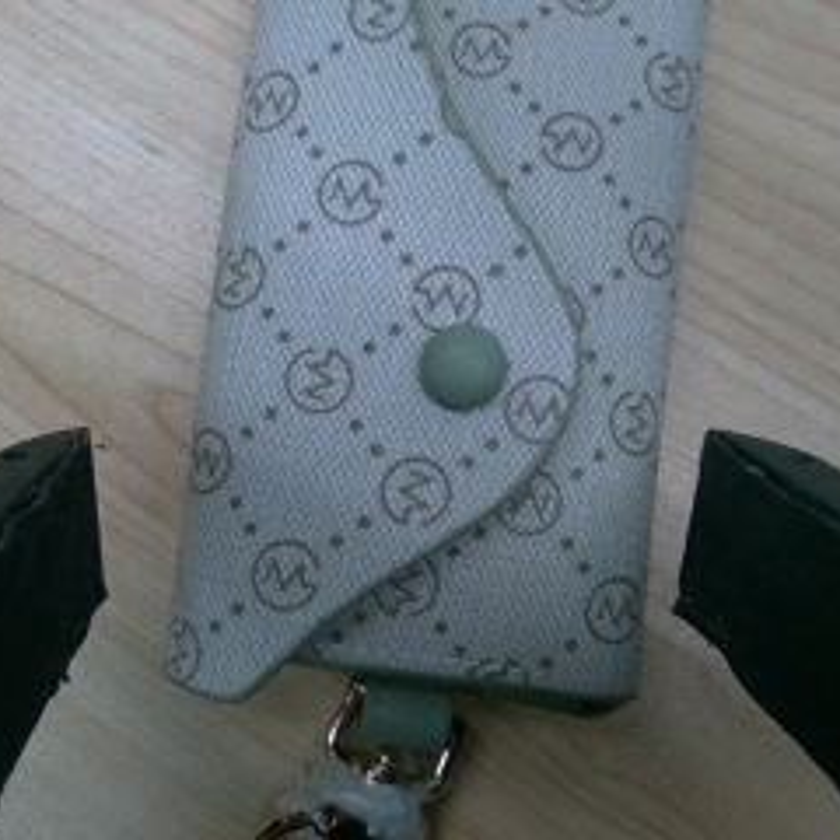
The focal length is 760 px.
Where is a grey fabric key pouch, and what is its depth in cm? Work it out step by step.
Pixel: (414, 540)
Opposite edges: (211, 323), (664, 371)
Size in the image = √((664 - 211)² + (371 - 323)²) = 456 px
Physical size ≈ 6.1 cm
Distance = focal length · physical size / size in the image = 760 · 6.1 / 456 = 10.2 cm
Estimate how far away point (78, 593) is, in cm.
8.4
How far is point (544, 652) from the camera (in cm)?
9.8
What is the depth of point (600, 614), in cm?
9.8
